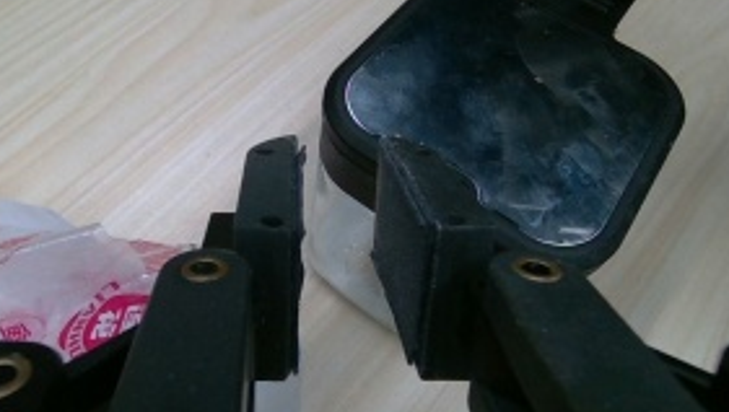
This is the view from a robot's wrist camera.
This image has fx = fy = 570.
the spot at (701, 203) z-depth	9.6 inches
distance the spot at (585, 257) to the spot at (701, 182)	6.3 inches
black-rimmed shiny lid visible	true
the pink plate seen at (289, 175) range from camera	not in view
